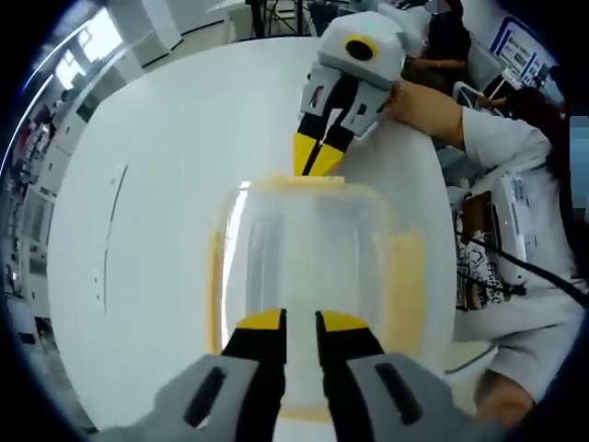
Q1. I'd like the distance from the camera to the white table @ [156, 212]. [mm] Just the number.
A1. 233

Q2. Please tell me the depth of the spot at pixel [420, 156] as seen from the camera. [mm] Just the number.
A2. 247

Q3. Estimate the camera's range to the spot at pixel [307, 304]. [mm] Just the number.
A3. 197

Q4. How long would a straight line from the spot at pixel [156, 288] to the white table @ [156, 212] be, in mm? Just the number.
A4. 111

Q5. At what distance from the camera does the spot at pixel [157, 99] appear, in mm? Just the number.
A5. 318

